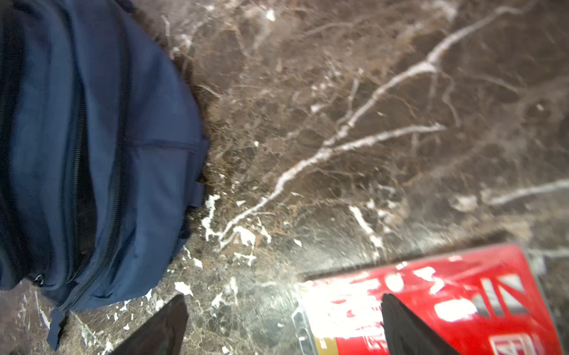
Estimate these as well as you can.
Prompt: What margin of depth does the spot at pixel (276, 37) have over the red packet at (431, 292)?
Response: 4.6 cm farther.

Prompt: What's the range from the camera to the spot at pixel (127, 112)?
Response: 17.2 cm or so.

Prompt: i need the depth for the spot at pixel (161, 337)
Response: Estimated at 7.3 cm.

Prompt: camera to the spot at pixel (218, 136) distance pls
Response: Roughly 22.0 cm.

Prompt: From this vantage point, how far off is the spot at pixel (322, 259)?
Response: Maybe 18.4 cm.

Prompt: Compare the spot at pixel (136, 66) with the spot at pixel (437, 292): which one is closer to the camera?
Response: The spot at pixel (437, 292) is closest.

